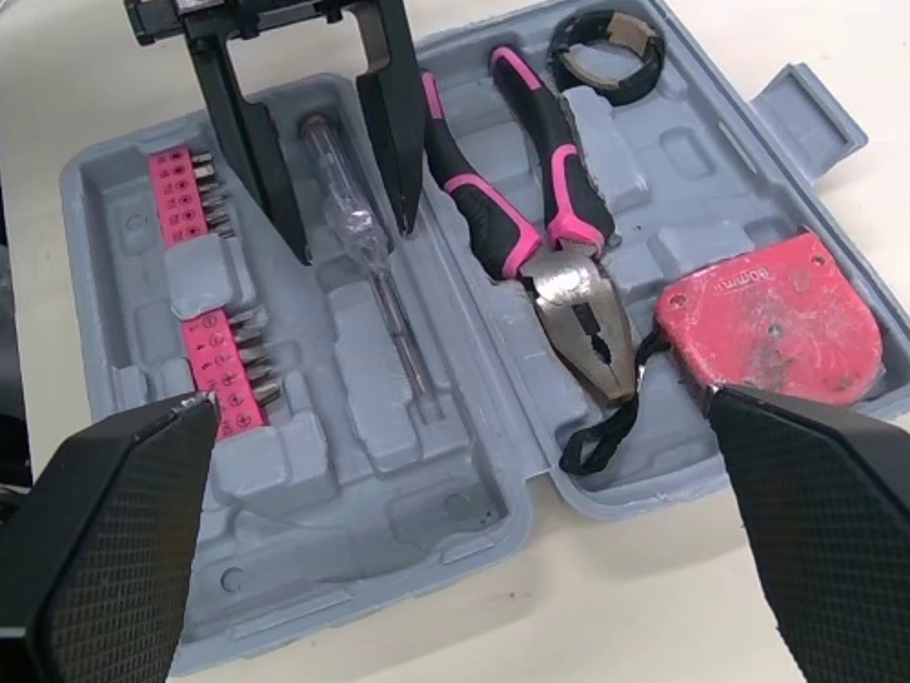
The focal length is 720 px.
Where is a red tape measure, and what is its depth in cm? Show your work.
Location: (763, 323)
Edge pixels: (689, 371), (863, 301)
Size in pixels = sqrt((863 - 689)**2 + (371 - 301)**2) = 188 px
Physical size ~ 5.6 cm
Depth = focal length * physical size / size in pixels = 720 * 5.6 / 188 = 21.4 cm
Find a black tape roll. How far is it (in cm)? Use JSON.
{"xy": [608, 51], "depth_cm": 28.9}
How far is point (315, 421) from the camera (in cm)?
22.2
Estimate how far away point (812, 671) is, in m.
0.08
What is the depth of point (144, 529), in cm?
7.4
